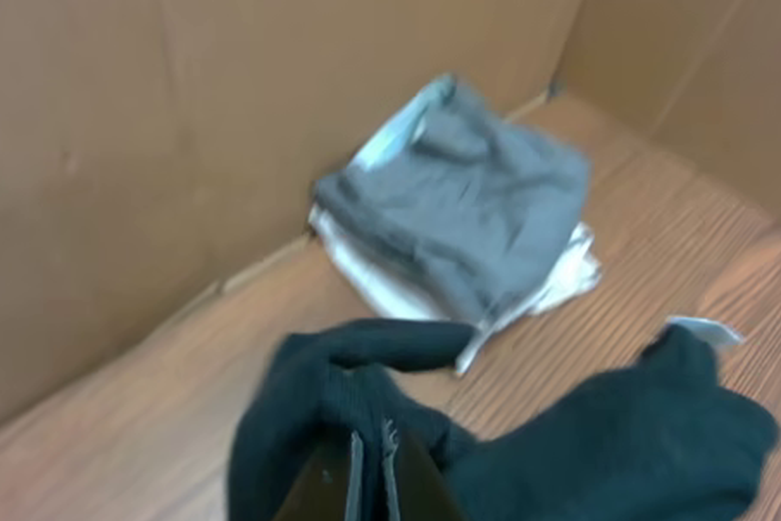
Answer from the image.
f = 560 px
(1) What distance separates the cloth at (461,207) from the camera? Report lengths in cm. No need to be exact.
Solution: It's roughly 67 cm from the lens.
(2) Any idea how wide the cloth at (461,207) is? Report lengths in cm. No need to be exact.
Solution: About 25 cm.
